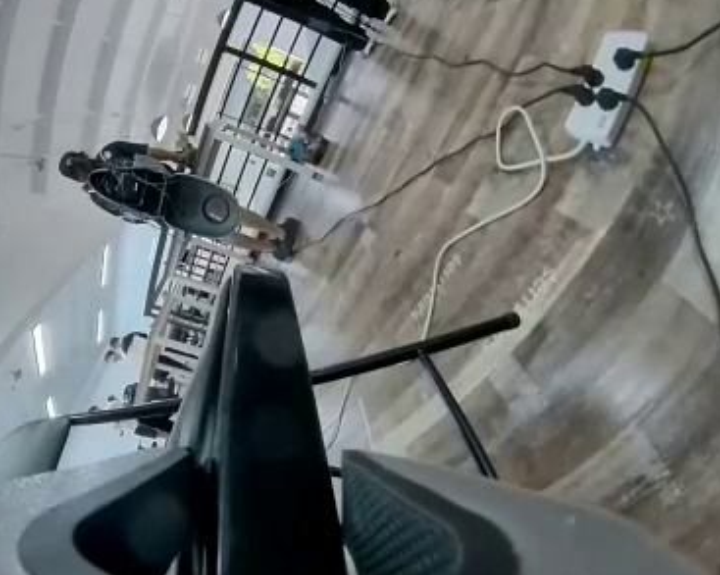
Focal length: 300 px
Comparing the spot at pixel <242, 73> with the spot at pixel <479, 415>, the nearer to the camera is the spot at pixel <479, 415>.
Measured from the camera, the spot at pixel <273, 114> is two hundred thirty-one centimetres away.
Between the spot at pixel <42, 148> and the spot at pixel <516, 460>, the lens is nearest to the spot at pixel <516, 460>.
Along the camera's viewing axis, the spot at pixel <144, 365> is two hundred sixteen centimetres out.
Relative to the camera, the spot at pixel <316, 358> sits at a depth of one hundred three centimetres.
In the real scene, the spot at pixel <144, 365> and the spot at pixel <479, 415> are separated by two hundred seventy-eight centimetres, point to point.
